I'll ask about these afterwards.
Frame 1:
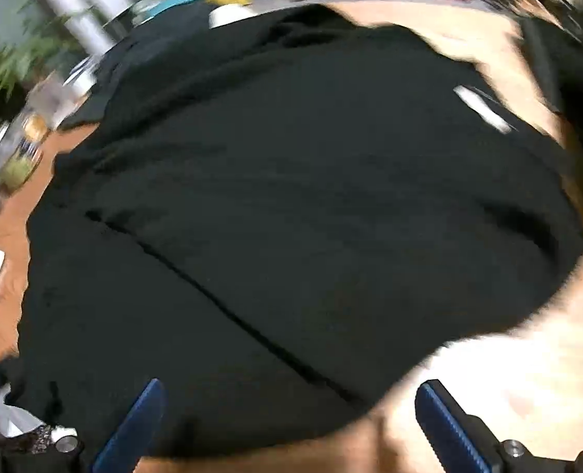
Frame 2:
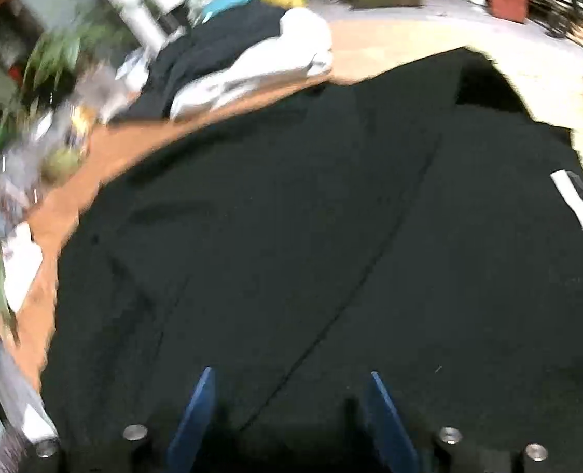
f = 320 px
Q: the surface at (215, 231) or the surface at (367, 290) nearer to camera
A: surface at (367, 290)
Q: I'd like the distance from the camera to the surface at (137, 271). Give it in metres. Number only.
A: 0.263
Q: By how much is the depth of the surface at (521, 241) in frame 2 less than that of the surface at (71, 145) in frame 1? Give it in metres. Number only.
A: 0.264
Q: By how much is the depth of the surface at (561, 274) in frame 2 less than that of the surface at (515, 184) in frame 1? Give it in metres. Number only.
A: 0.025
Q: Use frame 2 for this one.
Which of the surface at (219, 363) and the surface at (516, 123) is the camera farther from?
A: surface at (516, 123)
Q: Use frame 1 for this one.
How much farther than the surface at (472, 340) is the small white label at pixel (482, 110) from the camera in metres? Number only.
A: 0.081
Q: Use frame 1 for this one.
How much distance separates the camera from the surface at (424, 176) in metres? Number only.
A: 0.207
